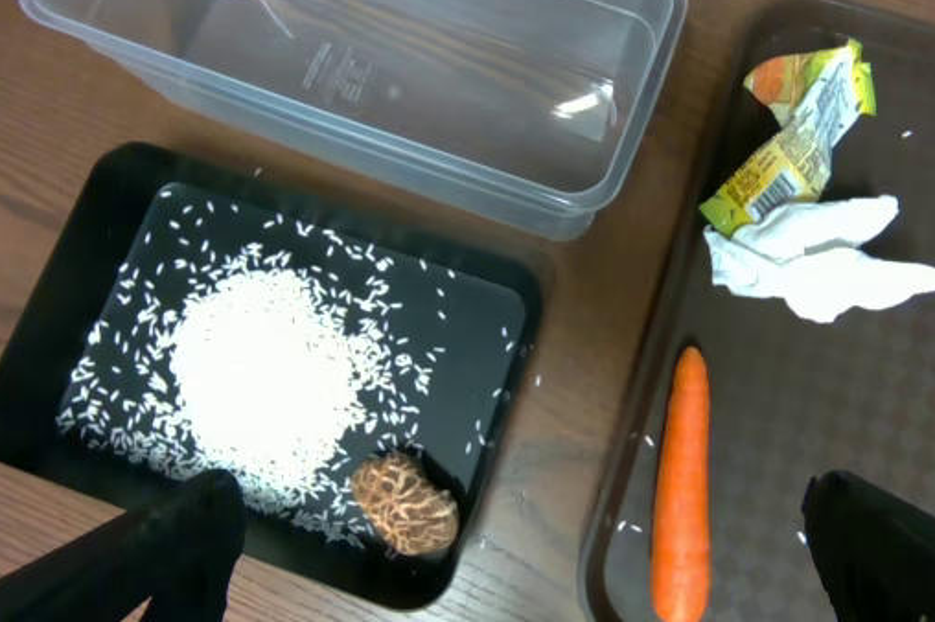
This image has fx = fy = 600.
What forward distance along the gripper's pointing direction separates the fingertips from the orange carrot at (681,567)?
=> roughly 13.8 cm
For alignment with the orange carrot, how much vertical motion in the tool frame does the gripper need?
=> down 18.5 cm
In this picture, the black tray at (404,584) is left of the gripper or right?
=> left
Right or left: which way to slide the gripper toward the white tissue at (792,260)?
=> right
Which way should the end effector shift to line up with the orange carrot, left or right?
=> right
